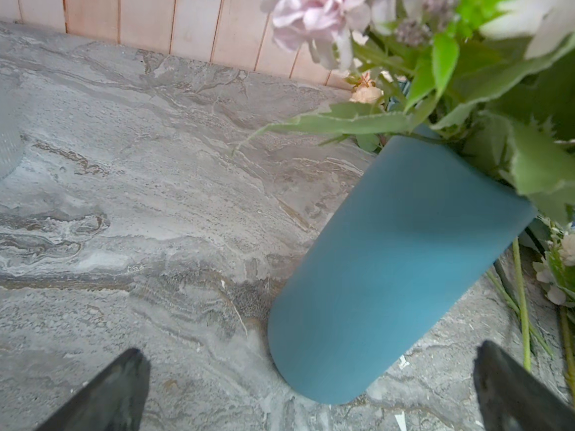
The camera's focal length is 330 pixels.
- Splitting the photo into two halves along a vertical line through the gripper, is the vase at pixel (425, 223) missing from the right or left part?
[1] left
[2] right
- 1
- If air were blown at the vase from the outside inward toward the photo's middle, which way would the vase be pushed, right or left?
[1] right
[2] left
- 2
